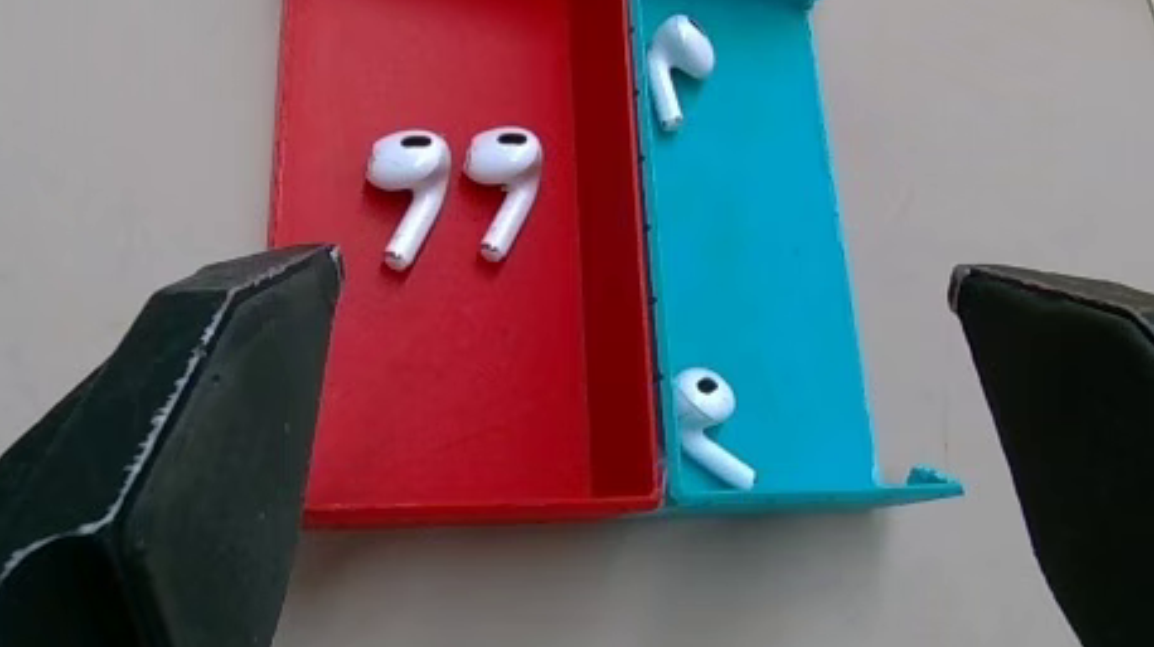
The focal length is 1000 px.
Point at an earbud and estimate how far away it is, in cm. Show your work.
Pixel: (409, 159)
Endpoints: (408, 132), (408, 268)
Size in the image = 268 − 132 = 136 px
Real size ≈ 3.1 cm
Distance = focal length × real size / size in the image = 1000 × 3.1 / 136 = 22.8 cm
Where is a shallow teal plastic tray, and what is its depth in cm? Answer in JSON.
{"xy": [744, 245], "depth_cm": 25.6}
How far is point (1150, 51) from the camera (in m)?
0.356
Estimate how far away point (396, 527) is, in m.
0.195
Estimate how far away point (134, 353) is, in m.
0.070
